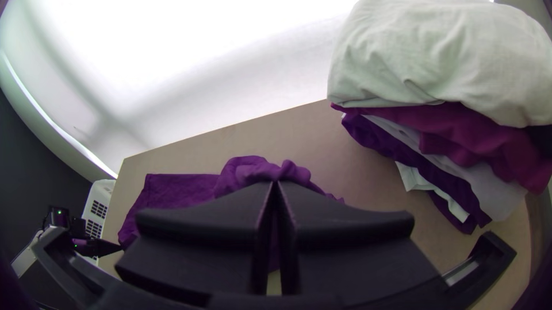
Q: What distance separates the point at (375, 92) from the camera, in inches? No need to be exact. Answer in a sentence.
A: The point at (375, 92) is at a depth of 7 in.
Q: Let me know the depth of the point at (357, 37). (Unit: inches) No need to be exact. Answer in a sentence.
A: Looking through the camera, the point at (357, 37) is about 8 in away.
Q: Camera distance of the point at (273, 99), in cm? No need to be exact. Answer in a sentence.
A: Relative to the camera, the point at (273, 99) sits at a depth of 53 cm.
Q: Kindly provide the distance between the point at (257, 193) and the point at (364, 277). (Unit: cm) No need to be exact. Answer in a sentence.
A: The segment joining the point at (257, 193) and the point at (364, 277) has a length of 5 cm.
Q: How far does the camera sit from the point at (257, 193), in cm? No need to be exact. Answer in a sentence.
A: Relative to the camera, the point at (257, 193) sits at a depth of 8 cm.
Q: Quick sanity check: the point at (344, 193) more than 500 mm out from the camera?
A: No.
